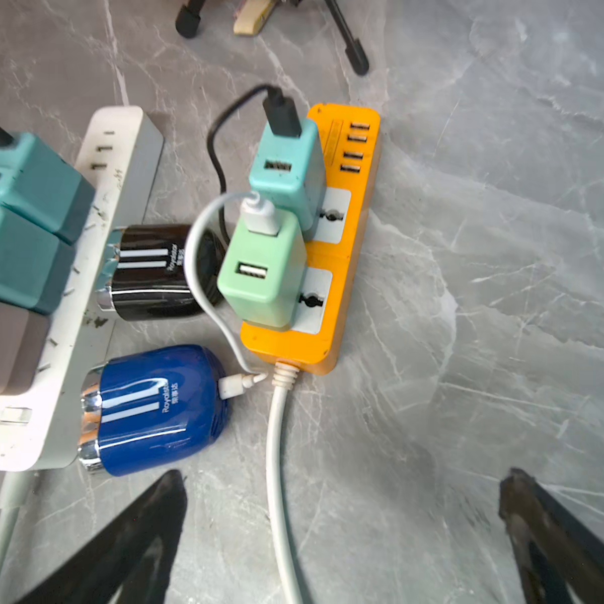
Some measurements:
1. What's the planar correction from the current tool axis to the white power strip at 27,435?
left: 16.5 cm / down: 5.1 cm
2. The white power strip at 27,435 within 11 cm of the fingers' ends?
no
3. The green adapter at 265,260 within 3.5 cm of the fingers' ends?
no
